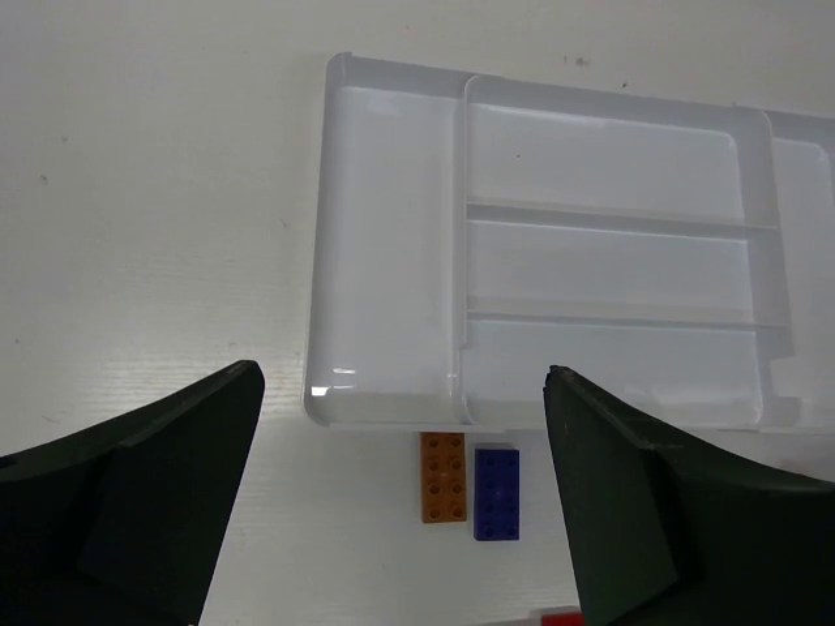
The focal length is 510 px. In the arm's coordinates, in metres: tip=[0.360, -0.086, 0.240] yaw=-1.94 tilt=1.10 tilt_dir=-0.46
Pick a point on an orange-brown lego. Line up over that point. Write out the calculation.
Orange-brown lego: pixel (441, 449)
Spot straight below the gripper: (354, 405)
Gap right in the picture ≈ 0.063 m
Gap up in the picture ≈ -0.029 m
Picture right, in the arm's axes = (cos(yaw), sin(yaw)) = (cos(-1.94), sin(-1.94)) = (-0.361, -0.933)
Picture up, in the arm's axes = (-sin(yaw), cos(yaw)) = (0.933, -0.361)
Move = gap right × picture right + gap up × picture up = 0.063 × (-0.361, -0.933) + (-0.029) × (0.933, -0.361) = (-0.050, -0.048) m
Goal = tip + move = (0.360, -0.086) + (-0.050, -0.048) = (0.310, -0.134) m
Length of the move = √((-0.050)² + (-0.048)²) = 0.069 m
Already lined up (within 0.02 m)? 0.069 ≥ 0.02, so no
